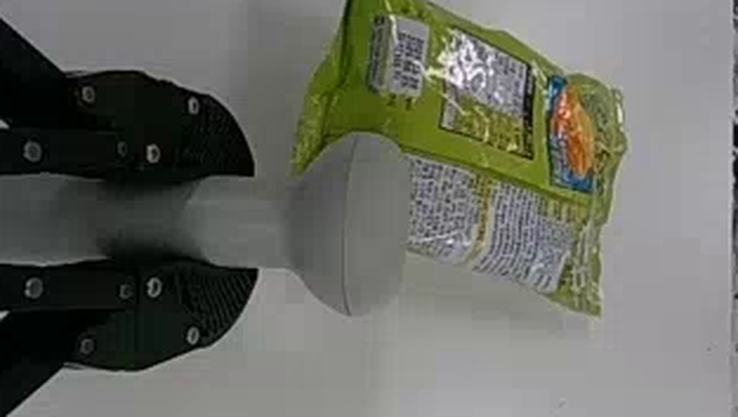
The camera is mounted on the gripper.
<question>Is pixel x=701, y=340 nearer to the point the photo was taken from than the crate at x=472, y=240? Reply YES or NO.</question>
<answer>I don't see a crate.</answer>
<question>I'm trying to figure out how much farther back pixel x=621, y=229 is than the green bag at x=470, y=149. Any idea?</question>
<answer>Around 125 millimetres, I think.</answer>
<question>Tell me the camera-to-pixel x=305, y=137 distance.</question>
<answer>273 millimetres, roughly.</answer>
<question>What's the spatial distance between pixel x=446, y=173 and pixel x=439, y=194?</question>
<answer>It's about 12 millimetres.</answer>
